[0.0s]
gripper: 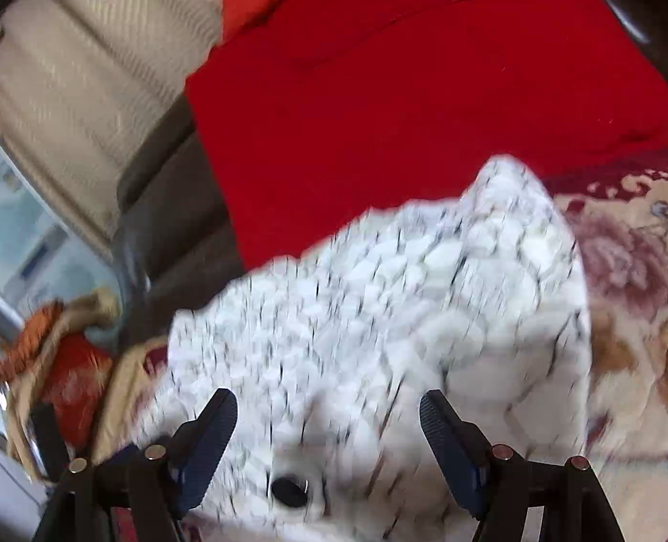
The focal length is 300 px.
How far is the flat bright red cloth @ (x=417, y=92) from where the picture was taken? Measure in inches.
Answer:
Roughly 14.0 inches from the viewpoint.
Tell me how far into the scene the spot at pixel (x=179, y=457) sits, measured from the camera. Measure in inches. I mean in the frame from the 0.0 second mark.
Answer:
Estimated at 2.4 inches.
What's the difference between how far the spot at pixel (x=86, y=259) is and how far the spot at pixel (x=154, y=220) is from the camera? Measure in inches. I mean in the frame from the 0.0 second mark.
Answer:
Just about 11.4 inches.
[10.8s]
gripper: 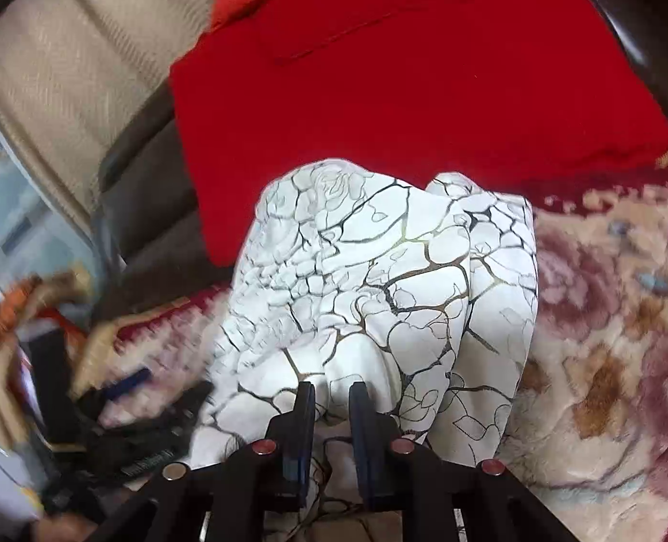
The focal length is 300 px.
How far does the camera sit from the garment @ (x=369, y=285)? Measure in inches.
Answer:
It's roughly 7.4 inches from the lens.
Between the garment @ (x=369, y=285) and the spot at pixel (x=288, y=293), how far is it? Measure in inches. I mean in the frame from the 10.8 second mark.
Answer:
Close to 2.7 inches.
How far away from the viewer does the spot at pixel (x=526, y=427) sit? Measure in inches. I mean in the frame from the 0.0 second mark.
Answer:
4.6 inches or so.
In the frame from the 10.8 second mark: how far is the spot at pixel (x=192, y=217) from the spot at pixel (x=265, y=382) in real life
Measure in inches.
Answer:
Somewhere around 20.3 inches.
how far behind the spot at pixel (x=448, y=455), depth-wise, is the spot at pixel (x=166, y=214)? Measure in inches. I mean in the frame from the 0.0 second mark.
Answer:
It's 21.4 inches farther away.
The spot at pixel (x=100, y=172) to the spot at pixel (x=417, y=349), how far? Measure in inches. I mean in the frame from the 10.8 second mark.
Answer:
Approximately 41.4 inches.
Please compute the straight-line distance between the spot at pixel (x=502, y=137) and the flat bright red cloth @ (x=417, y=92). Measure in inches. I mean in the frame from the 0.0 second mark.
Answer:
About 5.2 inches, straight-line.
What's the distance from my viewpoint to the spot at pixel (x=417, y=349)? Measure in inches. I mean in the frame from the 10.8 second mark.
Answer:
Maybe 5.7 inches.
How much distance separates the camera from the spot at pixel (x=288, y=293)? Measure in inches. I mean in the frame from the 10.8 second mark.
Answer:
It's roughly 8.9 inches from the lens.
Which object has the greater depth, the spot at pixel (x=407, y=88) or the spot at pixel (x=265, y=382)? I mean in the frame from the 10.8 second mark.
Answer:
The farther one is the spot at pixel (x=407, y=88).
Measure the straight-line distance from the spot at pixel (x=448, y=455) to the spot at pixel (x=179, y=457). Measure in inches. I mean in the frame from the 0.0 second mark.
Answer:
The distance is about 3.2 inches.
